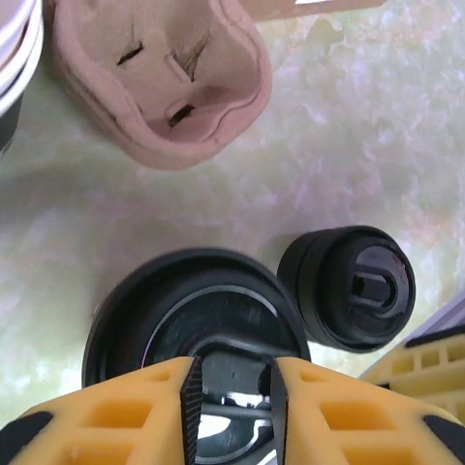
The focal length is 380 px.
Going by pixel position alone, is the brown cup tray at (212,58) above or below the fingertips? Above
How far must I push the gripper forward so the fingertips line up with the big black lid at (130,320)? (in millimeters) Approx. 28 millimeters
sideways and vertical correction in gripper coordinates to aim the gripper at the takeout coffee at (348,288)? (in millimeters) 69 millimeters right; 74 millimeters down
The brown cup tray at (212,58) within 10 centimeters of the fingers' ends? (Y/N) N
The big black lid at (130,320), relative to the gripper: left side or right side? Left
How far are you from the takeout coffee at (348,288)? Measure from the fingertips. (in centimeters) Approx. 16.0 centimeters
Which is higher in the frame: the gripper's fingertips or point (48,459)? The gripper's fingertips
